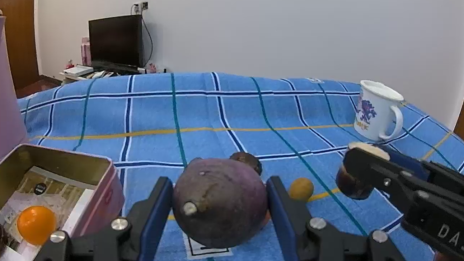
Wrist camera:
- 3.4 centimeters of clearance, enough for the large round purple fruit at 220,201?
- no
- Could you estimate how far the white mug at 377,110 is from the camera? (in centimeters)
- 32.3 centimeters
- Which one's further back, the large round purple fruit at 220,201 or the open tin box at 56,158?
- the open tin box
